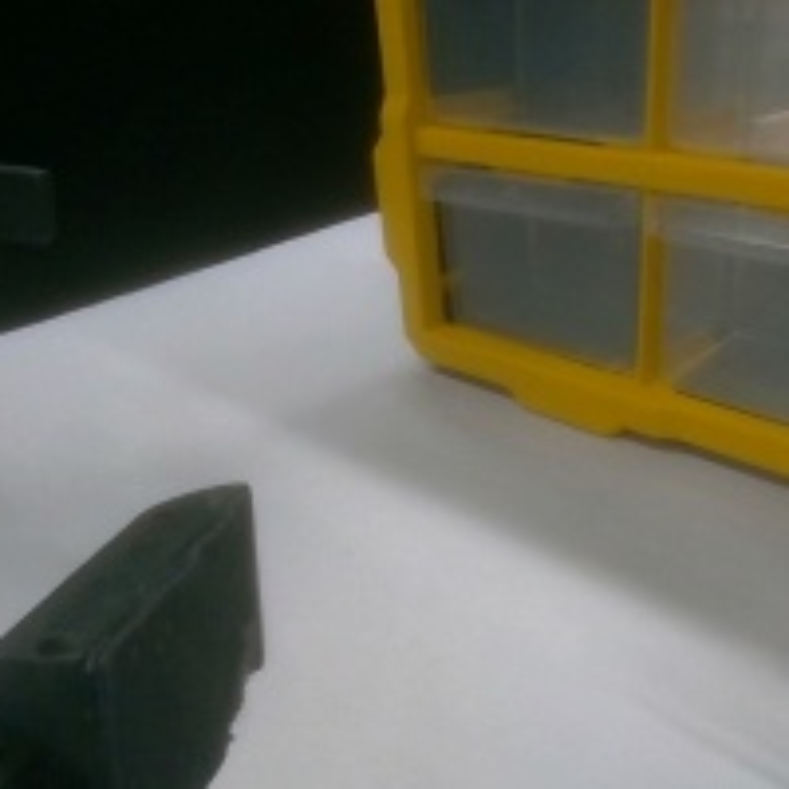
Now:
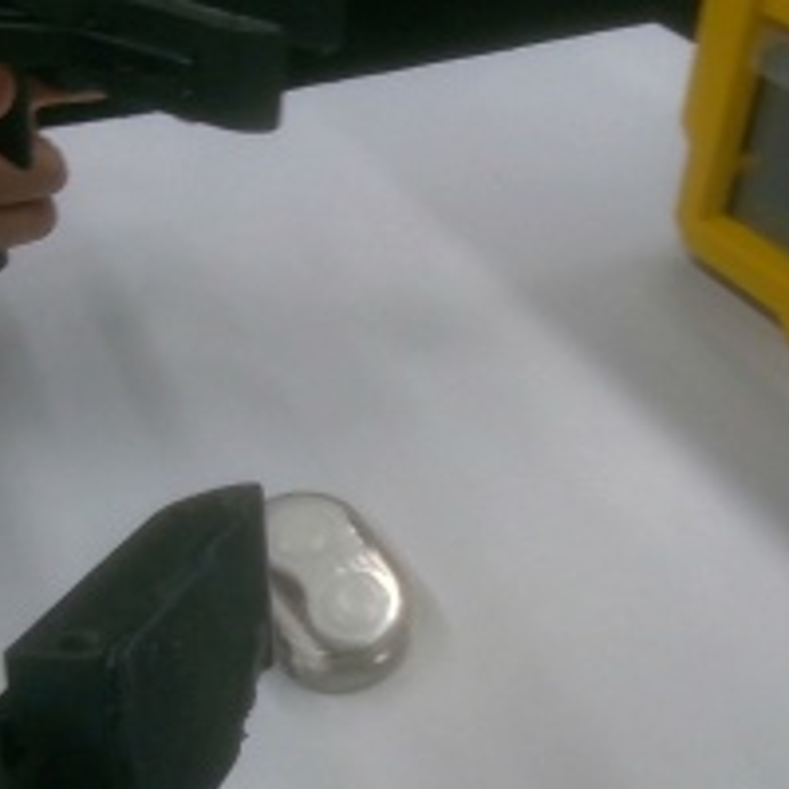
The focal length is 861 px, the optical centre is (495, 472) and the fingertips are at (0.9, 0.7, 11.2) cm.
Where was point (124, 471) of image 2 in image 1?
out of view
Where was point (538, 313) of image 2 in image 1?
[302, 438]
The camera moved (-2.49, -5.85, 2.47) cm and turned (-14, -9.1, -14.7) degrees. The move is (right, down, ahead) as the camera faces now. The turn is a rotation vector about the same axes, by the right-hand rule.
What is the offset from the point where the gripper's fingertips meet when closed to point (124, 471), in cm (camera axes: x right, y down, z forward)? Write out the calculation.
Same point in image 1: out of view, so can't triangulate
Depth ≈ 28.9 cm
Right of the camera = (x - centre x) · depth / focal length = (124 - 495) · 28.9 / 861 = -12.5 cm
Down from the camera = (y - centre y) · depth / focal length = (471 - 472) · 28.9 / 861 = 0.0 cm
From the fingertips = (right, down, depth) - fingertips = (-12.5, 0.0, 28.9) - (0.9, 0.7, 11.2) = (-13.4, -0.7, 17.7) cm
Between the fingers? no
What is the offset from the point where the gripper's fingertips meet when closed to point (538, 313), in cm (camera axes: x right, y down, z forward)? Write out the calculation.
Same point in image 1: (302, 438)
Lens distortion: small
Without the rotation = (302, 438) rotated by (14, 9.1, 14.7) degrees = (478, 194)
Parallax in y = 194 - 313 = -119 px
Pixels from centre = 194 - 472 = -278 px
Depth = (focal length · move down - pixels from centre · move ahead) / parallax = (861 · (-5.85) - (-278) · 2.47) / (-119) = (-5036.85 - (-686.66)) / (-119) = -4350.19 / (-119) = 36.6 cm
Right of the camera = (x - centre x) · depth / focal length = (538 - 495) · 36.6 / 861 = 1.8 cm
Down from the camera = (y - centre y) · depth / focal length = (313 - 472) · 36.6 / 861 = -6.8 cm
From the fingertips = (right, down, depth) - fingertips = (1.8, -6.8, 36.6) - (0.9, 0.7, 11.2) = (0.9, -7.5, 25.4) cm
Between the fingers? no
